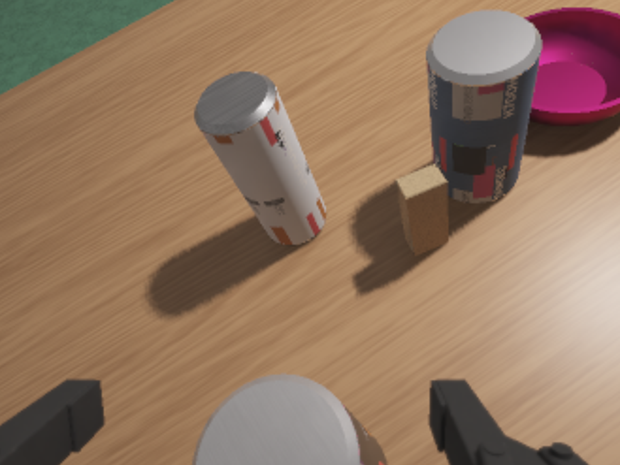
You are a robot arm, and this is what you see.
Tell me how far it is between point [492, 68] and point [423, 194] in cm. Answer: approx. 8 centimetres
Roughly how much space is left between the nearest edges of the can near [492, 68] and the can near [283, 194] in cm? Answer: approx. 9 centimetres
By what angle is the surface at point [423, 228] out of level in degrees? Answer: approx. 90°
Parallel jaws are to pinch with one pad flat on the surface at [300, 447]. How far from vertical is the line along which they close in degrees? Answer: approx. 0°
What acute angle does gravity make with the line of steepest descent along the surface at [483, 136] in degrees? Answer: approx. 0°
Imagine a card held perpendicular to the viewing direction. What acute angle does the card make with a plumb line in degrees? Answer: approx. 53°
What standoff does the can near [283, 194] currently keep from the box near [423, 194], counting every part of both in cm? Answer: approx. 7 centimetres
